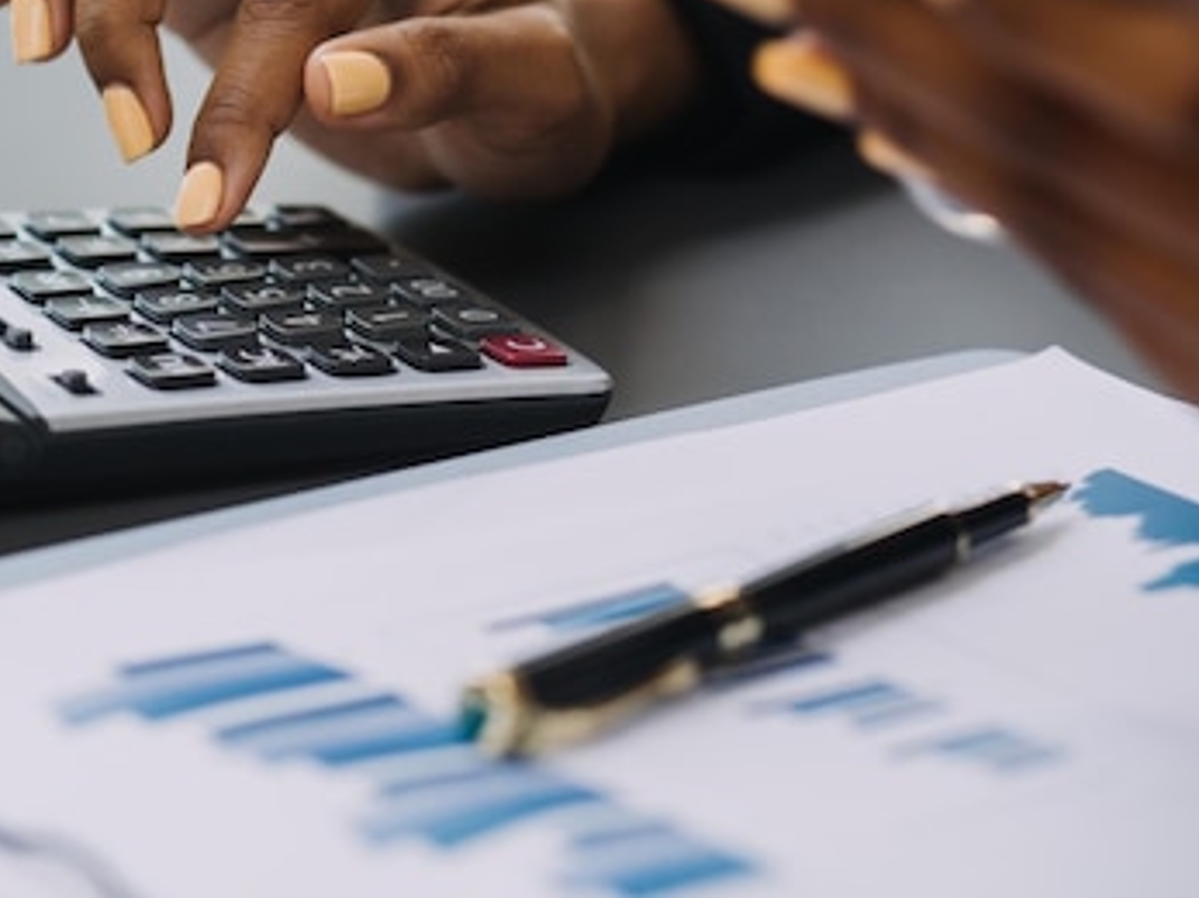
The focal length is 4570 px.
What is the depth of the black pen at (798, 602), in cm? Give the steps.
Edges: (458, 717), (1062, 495)
Physical size parallel to the image plane ≈ 9.4 cm
Size in the image = sqrt((1062 - 458)^2 + (717 - 495)^2) = 644 px
Distance = focal length * physical size / size in the image = 4570 * 9.4 / 644 = 66.7 cm
